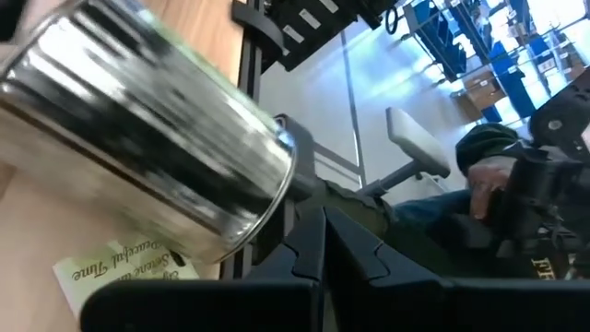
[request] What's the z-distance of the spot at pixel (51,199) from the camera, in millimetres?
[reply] Roughly 125 millimeters
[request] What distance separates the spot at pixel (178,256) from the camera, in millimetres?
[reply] Roughly 153 millimeters
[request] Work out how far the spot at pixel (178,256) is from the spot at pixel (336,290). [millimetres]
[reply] Roughly 100 millimeters
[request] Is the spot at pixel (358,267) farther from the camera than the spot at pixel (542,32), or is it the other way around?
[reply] The spot at pixel (542,32)
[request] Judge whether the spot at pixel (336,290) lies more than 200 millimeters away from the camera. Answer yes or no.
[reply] No
